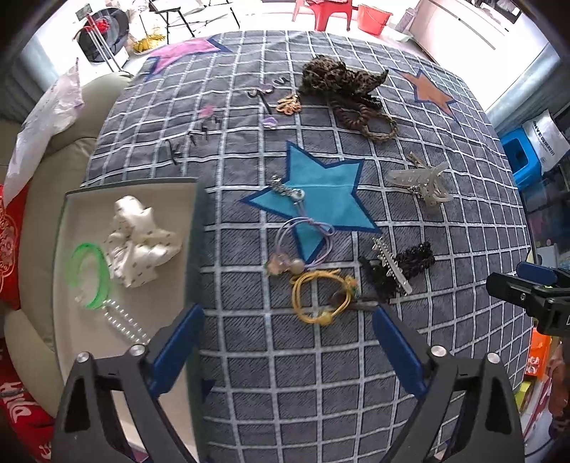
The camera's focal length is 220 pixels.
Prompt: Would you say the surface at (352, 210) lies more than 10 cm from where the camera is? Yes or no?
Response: yes

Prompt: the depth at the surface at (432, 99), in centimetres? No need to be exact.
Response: 27

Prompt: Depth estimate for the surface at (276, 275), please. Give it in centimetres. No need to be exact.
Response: 19

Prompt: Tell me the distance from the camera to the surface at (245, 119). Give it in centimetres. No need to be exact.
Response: 23

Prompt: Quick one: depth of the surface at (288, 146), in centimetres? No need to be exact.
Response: 22

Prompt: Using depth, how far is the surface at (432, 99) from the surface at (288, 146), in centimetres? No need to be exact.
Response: 31

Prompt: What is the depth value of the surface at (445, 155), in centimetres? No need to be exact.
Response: 24

